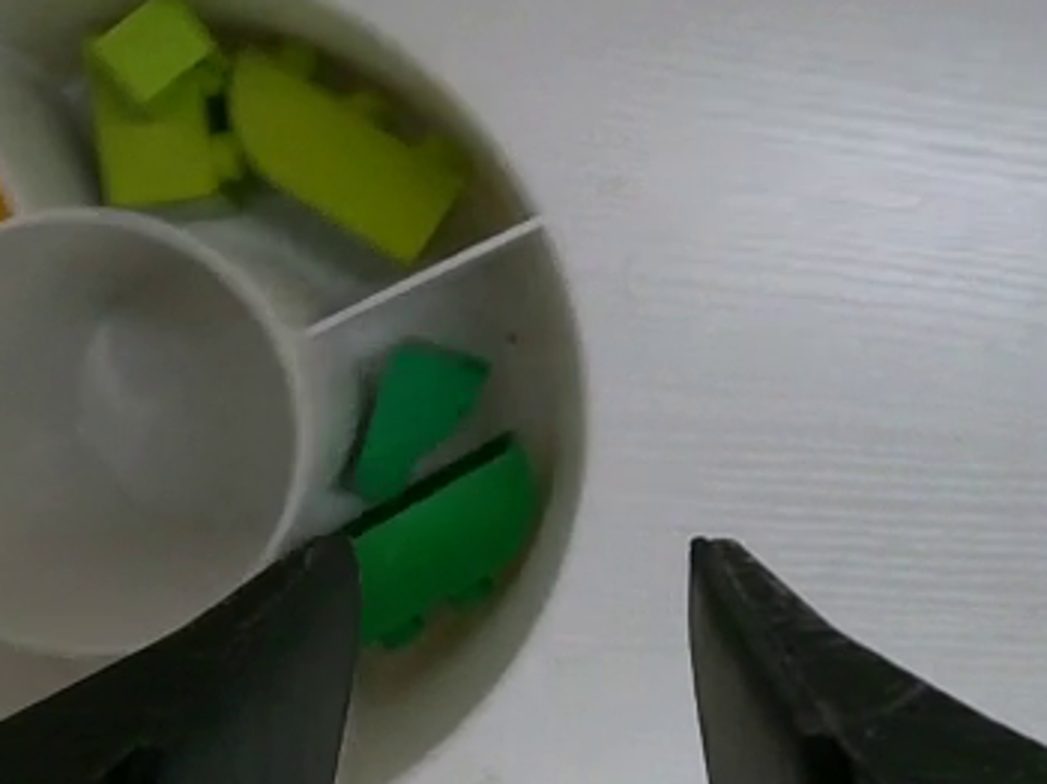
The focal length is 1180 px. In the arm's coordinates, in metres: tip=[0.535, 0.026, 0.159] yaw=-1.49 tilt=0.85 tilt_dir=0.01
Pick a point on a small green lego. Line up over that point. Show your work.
Small green lego: at (390, 190)
Going straight down, the gripper lands at: (498, 501)
Gap right in the picture: about -0.019 m
Gap up in the picture: about 0.059 m
Picture right, in the arm's axes = (cos(yaw), sin(yaw)) = (cos(-1.49), sin(-1.49)) = (0.081, -0.997)
Picture up, in the arm's axes = (-sin(yaw), cos(yaw)) = (0.997, 0.081)
Move = gap right * picture right + gap up * picture up = -0.019 * (0.081, -0.997) + 0.059 * (0.997, 0.081) = (0.057, 0.024) m
Goal = tip + move = (0.535, 0.026) + (0.057, 0.024) = (0.592, 0.050) m
Distance to move = sqrt(0.057^2 + 0.024^2) = 0.062 m
Lined up already (within 0.02 m)? 0.062 >= 0.02, so no
